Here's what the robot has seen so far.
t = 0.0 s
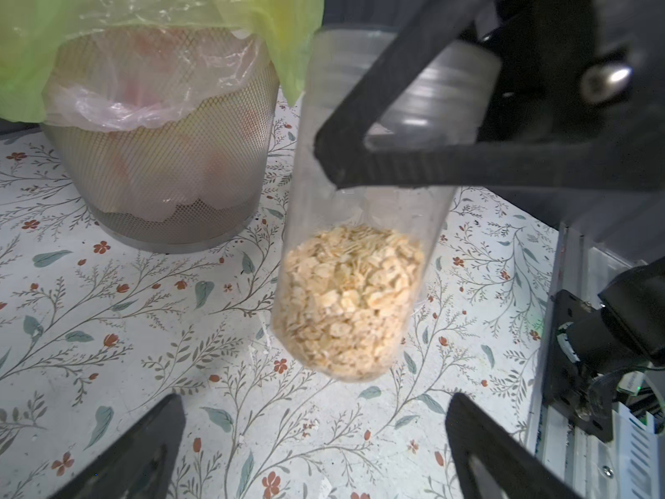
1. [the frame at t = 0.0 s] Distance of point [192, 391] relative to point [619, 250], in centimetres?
78
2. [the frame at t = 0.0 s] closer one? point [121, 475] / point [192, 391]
point [121, 475]
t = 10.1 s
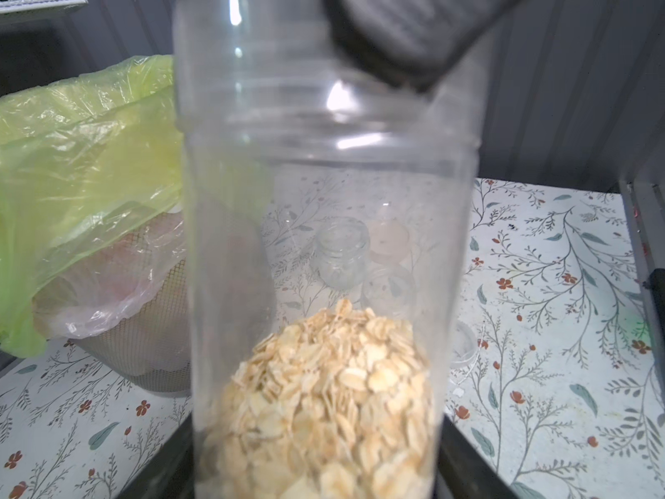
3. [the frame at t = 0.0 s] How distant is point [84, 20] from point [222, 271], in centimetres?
23
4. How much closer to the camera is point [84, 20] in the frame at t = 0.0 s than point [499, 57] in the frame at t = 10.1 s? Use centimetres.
35
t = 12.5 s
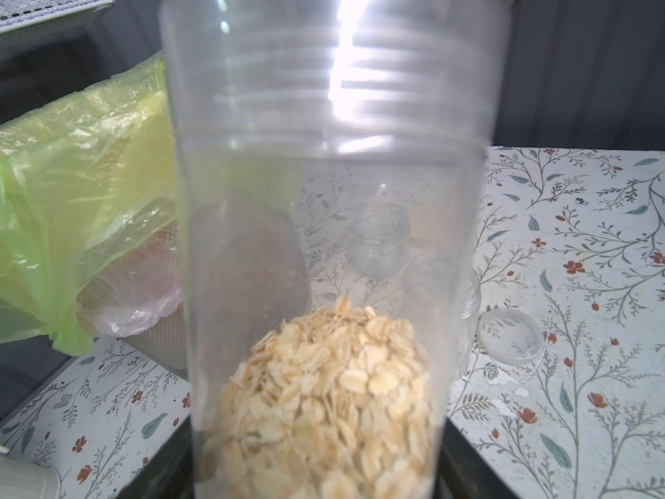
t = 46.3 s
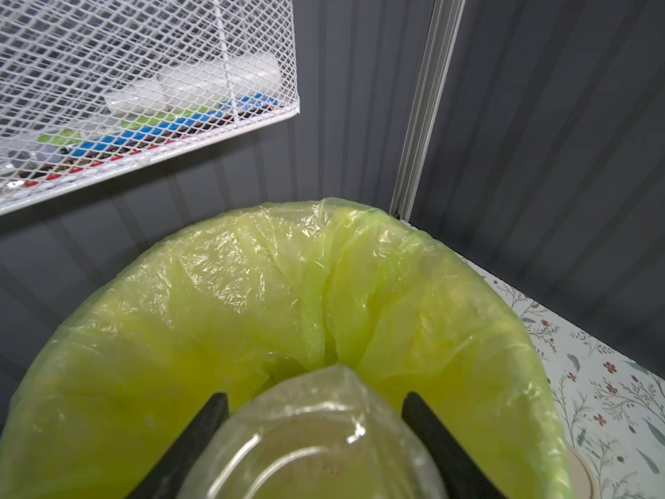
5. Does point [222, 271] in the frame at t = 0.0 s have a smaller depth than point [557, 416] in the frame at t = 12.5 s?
No.
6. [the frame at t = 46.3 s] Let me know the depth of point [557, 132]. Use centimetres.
45
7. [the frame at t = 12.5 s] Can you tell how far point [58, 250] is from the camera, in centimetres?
14
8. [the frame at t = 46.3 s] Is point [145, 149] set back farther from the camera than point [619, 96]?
No.
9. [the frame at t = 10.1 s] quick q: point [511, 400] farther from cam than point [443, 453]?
Yes.
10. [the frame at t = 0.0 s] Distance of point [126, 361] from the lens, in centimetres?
24
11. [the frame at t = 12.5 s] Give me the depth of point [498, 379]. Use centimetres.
28
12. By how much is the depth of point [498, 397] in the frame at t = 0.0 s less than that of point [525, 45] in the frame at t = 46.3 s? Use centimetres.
10
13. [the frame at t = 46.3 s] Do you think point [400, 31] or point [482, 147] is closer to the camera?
point [400, 31]
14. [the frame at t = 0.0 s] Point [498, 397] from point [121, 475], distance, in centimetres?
37
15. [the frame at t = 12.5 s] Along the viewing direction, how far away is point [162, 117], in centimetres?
15
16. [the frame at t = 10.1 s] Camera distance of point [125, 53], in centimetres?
45
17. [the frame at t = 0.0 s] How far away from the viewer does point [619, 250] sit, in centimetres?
59
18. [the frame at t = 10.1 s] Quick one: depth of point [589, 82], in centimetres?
46
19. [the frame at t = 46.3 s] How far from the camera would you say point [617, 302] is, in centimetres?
49
